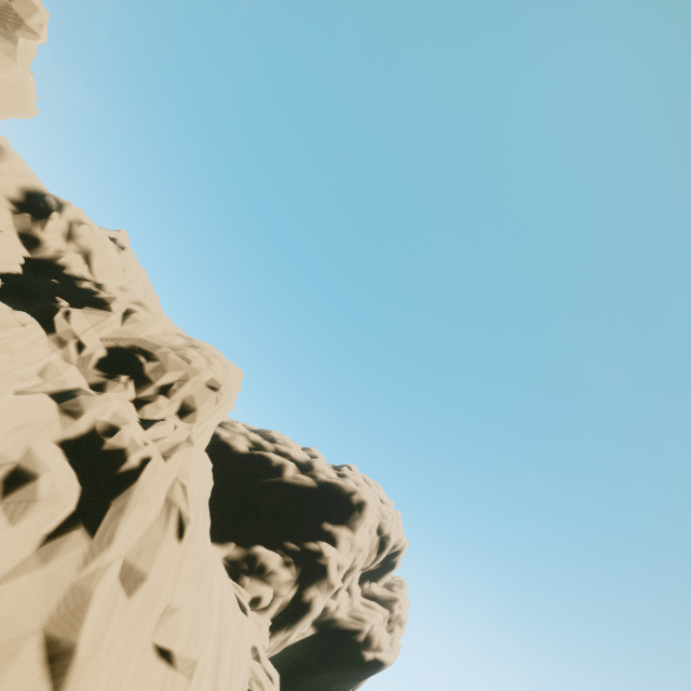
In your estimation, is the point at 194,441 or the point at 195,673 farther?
the point at 194,441

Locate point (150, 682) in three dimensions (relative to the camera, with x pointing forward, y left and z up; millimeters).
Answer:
(8133, 4587, -7942)

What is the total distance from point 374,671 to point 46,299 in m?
39.4

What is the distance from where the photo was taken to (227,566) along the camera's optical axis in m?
21.5

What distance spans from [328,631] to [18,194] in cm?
3964

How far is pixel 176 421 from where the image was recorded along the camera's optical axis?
52.2ft

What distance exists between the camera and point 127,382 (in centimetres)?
1628

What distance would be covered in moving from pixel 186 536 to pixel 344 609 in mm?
27987

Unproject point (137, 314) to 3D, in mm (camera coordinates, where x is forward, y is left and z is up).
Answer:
(20312, 12219, 1809)

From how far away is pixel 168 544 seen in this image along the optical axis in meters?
9.98

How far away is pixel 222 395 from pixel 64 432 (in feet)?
29.8

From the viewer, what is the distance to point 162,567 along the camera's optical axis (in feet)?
30.5

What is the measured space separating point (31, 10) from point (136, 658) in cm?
2660

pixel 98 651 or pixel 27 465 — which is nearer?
pixel 98 651

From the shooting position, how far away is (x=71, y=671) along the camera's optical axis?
6516 mm

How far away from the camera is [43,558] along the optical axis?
771cm

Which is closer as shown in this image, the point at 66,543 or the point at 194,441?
the point at 66,543

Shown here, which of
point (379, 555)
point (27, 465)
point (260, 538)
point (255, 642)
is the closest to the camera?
point (27, 465)

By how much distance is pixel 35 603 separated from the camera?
6.96 meters

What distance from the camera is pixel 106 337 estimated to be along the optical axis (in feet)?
58.2

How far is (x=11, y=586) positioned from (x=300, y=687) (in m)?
33.8

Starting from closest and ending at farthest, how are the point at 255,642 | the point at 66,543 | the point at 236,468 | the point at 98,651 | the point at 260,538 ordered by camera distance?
the point at 98,651
the point at 66,543
the point at 255,642
the point at 260,538
the point at 236,468

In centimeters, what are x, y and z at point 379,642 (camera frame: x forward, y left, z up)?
(3180, -313, -2738)
